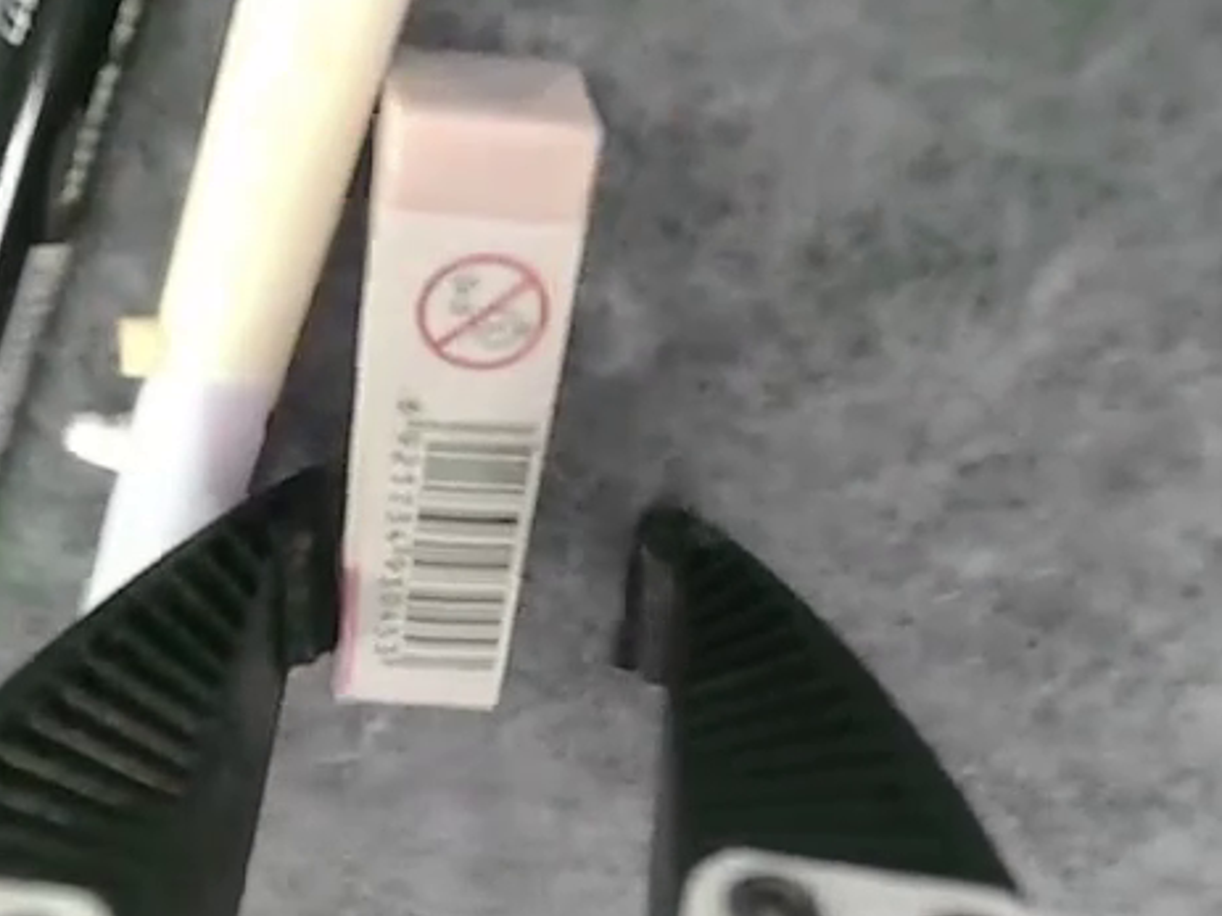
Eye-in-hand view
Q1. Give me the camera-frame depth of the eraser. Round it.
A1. Roughly 4 inches.

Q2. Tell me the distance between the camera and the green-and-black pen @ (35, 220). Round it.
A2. Roughly 4 inches.

